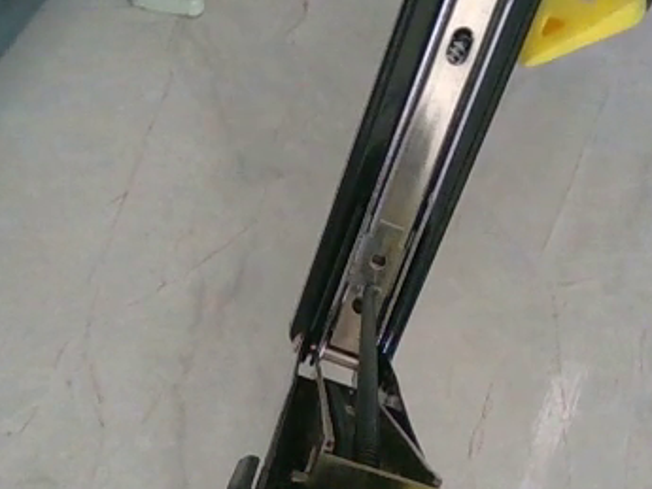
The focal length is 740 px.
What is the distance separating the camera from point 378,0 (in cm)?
35.7

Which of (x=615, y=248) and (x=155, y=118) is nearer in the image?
(x=155, y=118)

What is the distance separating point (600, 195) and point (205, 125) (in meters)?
0.18

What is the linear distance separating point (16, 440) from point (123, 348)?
4.7cm

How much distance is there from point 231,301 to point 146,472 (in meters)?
0.07

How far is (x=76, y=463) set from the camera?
24.1cm

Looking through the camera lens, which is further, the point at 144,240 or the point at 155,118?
the point at 155,118

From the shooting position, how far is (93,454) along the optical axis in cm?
24.3

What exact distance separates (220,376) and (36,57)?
15.1 cm

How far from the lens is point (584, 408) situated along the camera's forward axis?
0.956ft

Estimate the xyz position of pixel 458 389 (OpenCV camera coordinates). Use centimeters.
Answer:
(5.1, 5.6, 28.2)

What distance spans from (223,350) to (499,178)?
0.14 m

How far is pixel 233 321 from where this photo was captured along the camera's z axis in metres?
0.27

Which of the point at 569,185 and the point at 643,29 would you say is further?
the point at 643,29

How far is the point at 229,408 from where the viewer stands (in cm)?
26.0

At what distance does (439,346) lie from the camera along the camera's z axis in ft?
0.95

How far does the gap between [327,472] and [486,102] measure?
0.14 meters

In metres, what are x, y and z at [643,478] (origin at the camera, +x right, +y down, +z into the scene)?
(0.125, 0.092, 0.284)

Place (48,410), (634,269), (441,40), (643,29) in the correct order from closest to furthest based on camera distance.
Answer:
1. (441,40)
2. (48,410)
3. (634,269)
4. (643,29)

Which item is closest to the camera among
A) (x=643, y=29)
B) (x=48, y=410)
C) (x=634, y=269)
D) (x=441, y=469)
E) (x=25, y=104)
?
(x=48, y=410)

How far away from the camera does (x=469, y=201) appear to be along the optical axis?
0.32 metres

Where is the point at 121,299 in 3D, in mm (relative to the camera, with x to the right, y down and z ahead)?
(-74, 20, 268)

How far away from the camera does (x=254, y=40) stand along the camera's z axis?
1.086 feet
